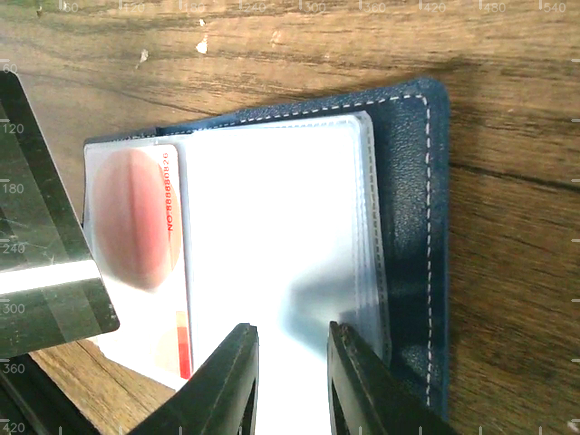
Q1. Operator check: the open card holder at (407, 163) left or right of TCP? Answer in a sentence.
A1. In the photo, the open card holder at (407, 163) is found to the right of the gripper.

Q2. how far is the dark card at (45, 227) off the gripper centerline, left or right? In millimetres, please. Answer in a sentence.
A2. With respect to the gripper tips, the lateral displacement of the dark card at (45, 227) is 77 millimetres to the left.

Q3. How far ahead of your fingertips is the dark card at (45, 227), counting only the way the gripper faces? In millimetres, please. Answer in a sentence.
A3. The approach depth from the fingertips to the dark card at (45, 227) is about 24 millimetres.

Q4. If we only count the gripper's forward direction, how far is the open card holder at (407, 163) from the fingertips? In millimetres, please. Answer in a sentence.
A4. Along the tool axis, the open card holder at (407, 163) sits beyond the tool tip by 5 millimetres.

